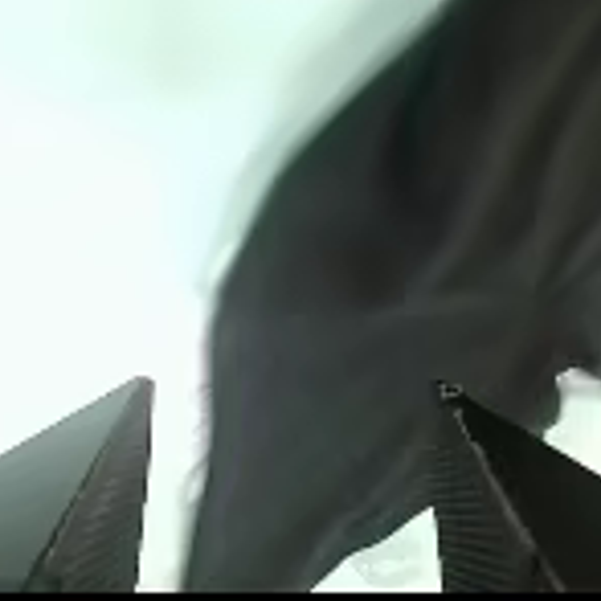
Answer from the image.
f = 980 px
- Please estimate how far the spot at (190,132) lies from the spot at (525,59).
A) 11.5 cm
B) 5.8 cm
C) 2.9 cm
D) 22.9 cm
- A) 11.5 cm
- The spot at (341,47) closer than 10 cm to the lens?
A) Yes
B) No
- B) No
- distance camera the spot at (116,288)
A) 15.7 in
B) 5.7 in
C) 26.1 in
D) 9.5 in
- D) 9.5 in
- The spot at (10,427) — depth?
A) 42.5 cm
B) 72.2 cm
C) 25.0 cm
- C) 25.0 cm
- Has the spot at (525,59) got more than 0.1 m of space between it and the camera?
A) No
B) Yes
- B) Yes
